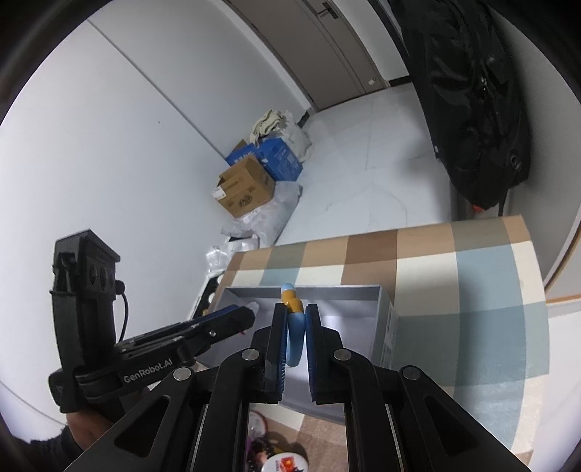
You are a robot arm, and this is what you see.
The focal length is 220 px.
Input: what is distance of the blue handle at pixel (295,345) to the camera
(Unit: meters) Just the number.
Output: 0.109
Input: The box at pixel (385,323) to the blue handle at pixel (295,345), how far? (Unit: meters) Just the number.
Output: 0.073
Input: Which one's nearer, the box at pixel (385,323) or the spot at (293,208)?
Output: box at pixel (385,323)
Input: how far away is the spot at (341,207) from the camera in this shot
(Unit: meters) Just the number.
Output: 1.006
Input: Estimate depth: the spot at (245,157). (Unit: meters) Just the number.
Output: 1.123
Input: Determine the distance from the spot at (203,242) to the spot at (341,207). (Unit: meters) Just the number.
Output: 0.728
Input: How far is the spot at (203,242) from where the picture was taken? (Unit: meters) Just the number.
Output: 1.126
